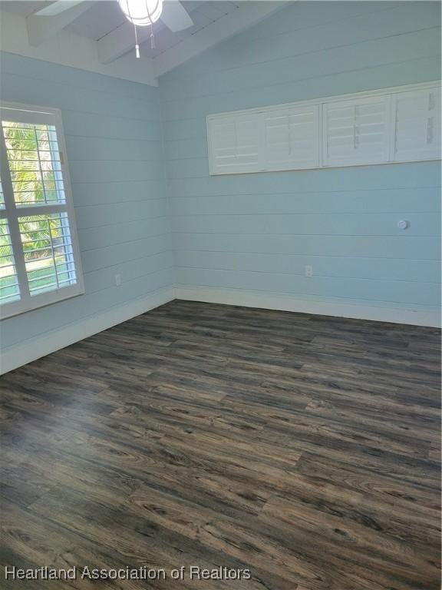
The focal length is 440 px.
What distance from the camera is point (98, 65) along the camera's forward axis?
4.16m

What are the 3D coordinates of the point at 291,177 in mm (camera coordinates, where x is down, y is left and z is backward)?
(-1190, -714, -4449)

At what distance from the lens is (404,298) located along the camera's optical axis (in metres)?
4.14

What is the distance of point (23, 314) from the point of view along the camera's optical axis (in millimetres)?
3645

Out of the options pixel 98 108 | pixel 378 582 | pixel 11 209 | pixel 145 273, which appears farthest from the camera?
pixel 145 273

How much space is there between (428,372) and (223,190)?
283 centimetres

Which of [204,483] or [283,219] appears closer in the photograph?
[204,483]

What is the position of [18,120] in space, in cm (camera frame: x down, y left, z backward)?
(-137, 159, -345)

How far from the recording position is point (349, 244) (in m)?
4.30

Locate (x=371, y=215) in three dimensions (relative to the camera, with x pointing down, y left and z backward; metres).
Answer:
(-0.75, -1.42, -4.13)

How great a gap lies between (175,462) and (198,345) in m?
1.69

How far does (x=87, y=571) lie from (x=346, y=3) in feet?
14.7

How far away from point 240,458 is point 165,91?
4167mm

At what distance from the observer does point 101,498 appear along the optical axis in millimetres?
2084

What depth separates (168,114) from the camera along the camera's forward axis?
16.4 feet

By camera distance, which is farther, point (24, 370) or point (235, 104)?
point (235, 104)

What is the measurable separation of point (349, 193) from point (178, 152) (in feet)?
6.73

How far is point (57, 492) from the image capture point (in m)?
2.15

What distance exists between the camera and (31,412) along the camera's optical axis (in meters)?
2.93

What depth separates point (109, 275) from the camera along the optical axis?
4496mm

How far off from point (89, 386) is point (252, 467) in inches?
60.5

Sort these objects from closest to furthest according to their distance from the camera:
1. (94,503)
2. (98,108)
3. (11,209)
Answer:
(94,503), (11,209), (98,108)
